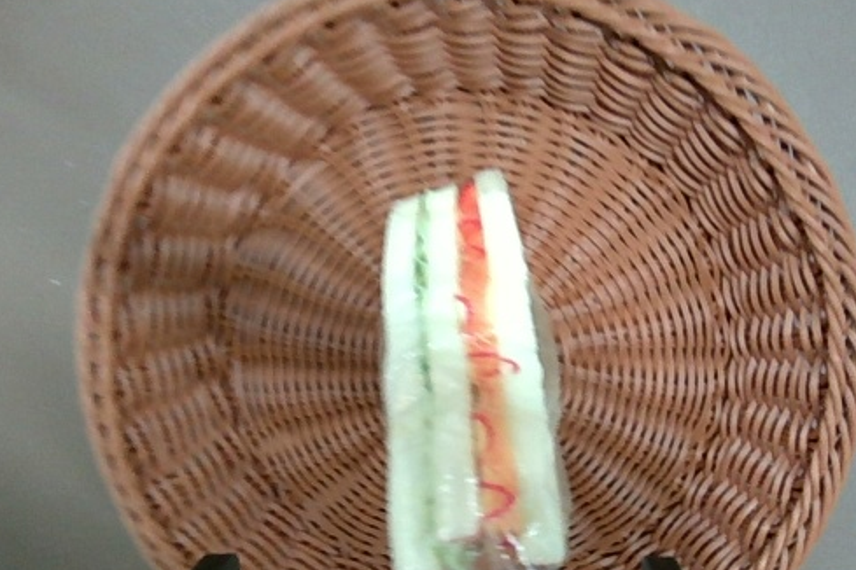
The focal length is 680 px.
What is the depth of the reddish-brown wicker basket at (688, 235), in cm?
25.1
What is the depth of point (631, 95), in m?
0.250
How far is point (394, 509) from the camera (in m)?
0.192
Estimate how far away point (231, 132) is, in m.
0.251
